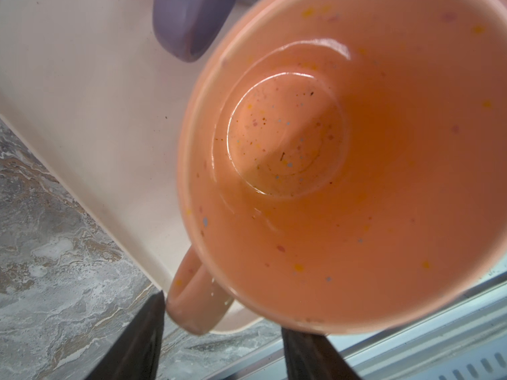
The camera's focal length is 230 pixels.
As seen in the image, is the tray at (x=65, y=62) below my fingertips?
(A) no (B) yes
(A)
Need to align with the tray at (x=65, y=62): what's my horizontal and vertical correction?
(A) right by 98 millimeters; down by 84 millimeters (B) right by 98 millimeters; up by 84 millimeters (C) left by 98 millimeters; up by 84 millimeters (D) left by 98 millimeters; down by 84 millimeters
(C)
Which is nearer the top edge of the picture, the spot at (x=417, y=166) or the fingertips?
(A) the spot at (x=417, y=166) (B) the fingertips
(A)
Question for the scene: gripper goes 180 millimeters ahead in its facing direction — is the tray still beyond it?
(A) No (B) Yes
(A)
